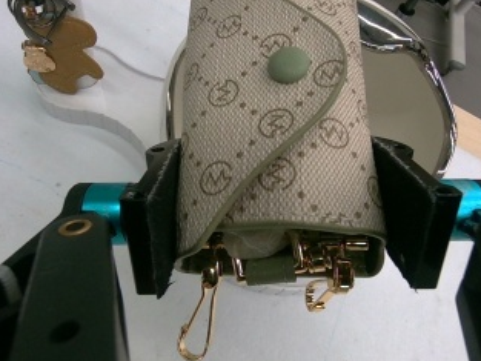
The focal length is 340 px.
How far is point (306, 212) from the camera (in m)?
0.083
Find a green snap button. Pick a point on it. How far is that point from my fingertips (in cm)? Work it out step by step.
Where the fingertips would meet: at (274, 200), depth ≈ 11.2 cm
Green snap button: at (288, 65), depth ≈ 9.3 cm
Ahead = object depth − fingertip depth = 9.3 − 11.2 = -1.9 cm
Right of the fingertips ≈ 0.2 cm
Down from the fingertips ≈ -3.9 cm
Distance = √(ahead² + right² + down²) = √((-1.9)² + 0.2² + (-3.9)²) = 4.3 cm
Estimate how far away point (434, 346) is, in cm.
20.2
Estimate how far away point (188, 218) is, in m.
0.090
